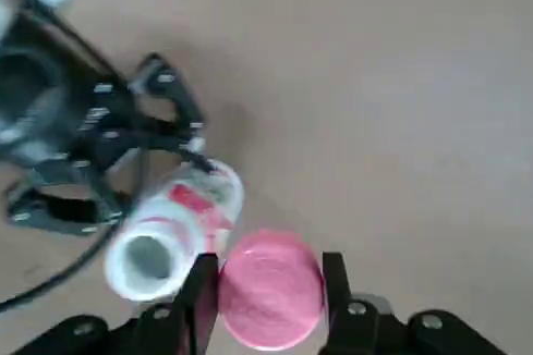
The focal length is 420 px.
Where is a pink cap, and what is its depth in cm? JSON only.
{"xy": [269, 289], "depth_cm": 14.5}
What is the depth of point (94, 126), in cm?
25.6
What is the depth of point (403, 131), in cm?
40.3
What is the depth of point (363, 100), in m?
0.399
